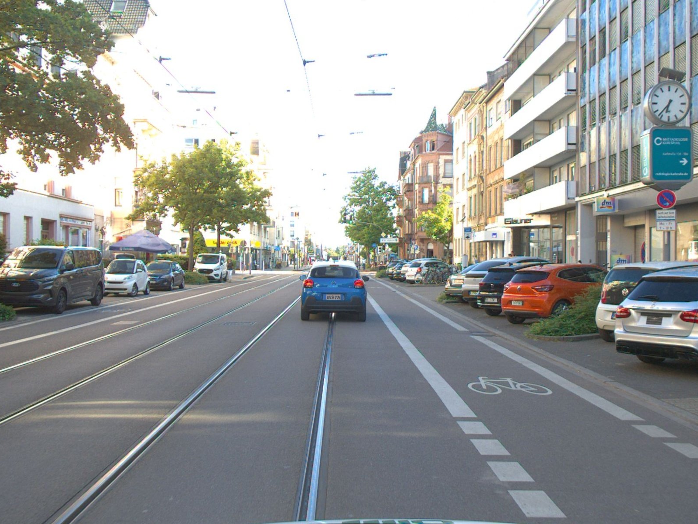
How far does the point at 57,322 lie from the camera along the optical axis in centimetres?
1830

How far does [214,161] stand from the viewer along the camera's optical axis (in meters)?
44.5

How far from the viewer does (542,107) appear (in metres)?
41.3

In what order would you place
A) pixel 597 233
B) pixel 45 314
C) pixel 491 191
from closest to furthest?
1. pixel 45 314
2. pixel 597 233
3. pixel 491 191

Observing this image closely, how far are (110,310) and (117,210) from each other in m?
33.1

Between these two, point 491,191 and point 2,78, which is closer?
point 2,78

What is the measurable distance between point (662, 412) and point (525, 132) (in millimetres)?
43023

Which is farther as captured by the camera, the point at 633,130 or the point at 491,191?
the point at 491,191

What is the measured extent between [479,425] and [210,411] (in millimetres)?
2722

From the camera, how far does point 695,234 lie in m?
29.9

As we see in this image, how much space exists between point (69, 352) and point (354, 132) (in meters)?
15.1

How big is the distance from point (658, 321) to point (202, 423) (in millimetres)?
6534

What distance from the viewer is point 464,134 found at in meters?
70.7

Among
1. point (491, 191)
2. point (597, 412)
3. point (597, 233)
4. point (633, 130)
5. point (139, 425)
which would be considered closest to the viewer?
point (139, 425)

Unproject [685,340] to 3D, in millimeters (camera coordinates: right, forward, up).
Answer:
(4496, 9358, -1007)

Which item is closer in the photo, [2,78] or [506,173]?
[2,78]

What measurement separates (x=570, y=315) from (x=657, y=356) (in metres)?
4.04

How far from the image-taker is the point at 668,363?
10733 mm

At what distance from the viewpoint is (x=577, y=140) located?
37121mm

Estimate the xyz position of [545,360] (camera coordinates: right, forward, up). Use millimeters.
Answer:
(3170, 11328, -1521)

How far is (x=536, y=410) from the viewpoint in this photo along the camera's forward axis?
7.38 m

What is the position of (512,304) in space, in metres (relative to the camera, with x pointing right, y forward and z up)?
(3.96, 17.01, -0.98)

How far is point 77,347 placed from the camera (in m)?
12.9
